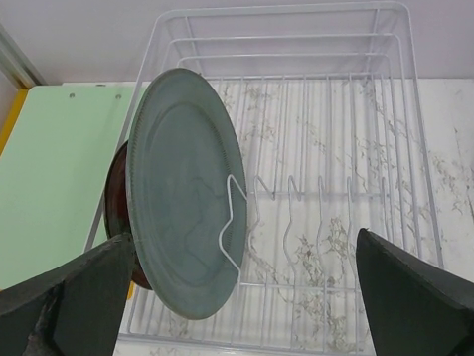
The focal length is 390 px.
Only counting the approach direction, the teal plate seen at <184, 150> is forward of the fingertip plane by 17.2 centimeters.
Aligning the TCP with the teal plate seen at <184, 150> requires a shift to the left.
